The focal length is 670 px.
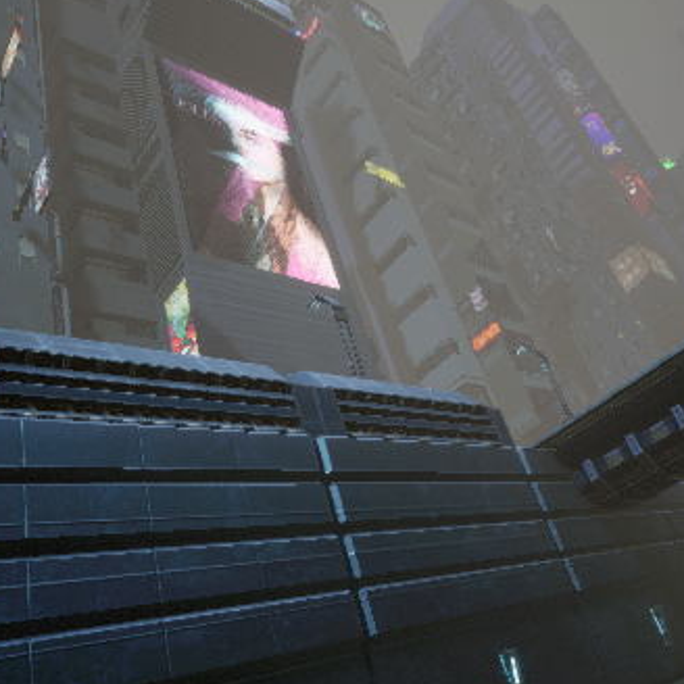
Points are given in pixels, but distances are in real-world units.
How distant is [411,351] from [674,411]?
44.4 m

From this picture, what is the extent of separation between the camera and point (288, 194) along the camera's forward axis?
41.6 metres

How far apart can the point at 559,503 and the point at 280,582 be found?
8218 millimetres

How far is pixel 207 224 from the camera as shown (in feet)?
167

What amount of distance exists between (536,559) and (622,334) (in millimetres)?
56215

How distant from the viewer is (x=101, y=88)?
38.5 m

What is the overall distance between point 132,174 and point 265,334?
1254cm

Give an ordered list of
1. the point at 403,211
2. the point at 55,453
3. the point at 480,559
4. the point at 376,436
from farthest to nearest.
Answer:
the point at 403,211 → the point at 376,436 → the point at 480,559 → the point at 55,453

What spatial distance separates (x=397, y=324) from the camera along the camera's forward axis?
61180 millimetres

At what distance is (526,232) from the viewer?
7230cm

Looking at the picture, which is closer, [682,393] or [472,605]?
[472,605]

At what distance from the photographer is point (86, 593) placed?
27.9ft

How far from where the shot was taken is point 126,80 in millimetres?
38858

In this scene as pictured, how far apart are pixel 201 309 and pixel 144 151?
1108cm

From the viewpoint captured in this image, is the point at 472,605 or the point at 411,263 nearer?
the point at 472,605

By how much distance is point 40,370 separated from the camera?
10.5 meters

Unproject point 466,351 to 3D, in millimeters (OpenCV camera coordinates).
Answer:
(10844, 819, 56062)

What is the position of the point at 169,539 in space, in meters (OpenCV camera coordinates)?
(-2.29, 2.72, 9.59)

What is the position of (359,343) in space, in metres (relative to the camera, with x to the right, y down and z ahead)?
(1.08, 0.07, 33.51)

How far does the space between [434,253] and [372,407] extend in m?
50.0

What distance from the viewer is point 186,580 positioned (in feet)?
30.4

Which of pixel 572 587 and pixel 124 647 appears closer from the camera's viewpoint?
pixel 124 647

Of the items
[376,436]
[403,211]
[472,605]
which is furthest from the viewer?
[403,211]
